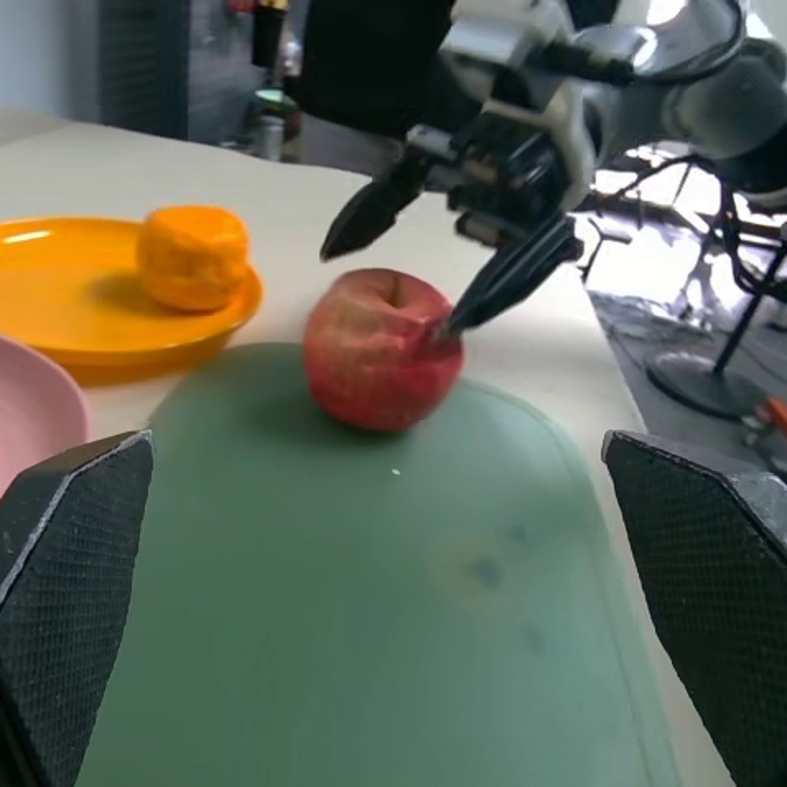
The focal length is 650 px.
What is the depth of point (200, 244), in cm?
36.6
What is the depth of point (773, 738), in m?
0.06
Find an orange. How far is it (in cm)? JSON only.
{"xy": [193, 247], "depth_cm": 36.6}
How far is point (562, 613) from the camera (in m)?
0.24
